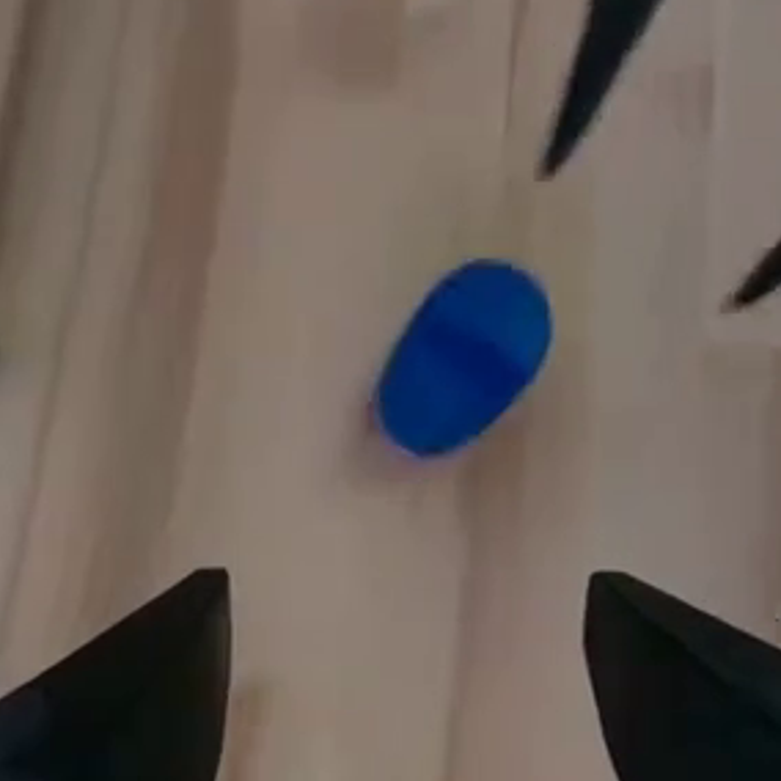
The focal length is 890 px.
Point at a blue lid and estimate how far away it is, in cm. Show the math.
Location: (474, 347)
Opposite edges: (407, 446), (523, 272)
Apparent span = sqrt((523 - 407)^2 + (446 - 272)^2) = 209 px
Real span: about 6.3 cm
Distance = focal length * real span / apparent span = 890 * 6.3 / 209 = 26.8 cm
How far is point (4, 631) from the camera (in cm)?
31.6
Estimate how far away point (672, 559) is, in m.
0.356
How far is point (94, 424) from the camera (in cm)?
33.3
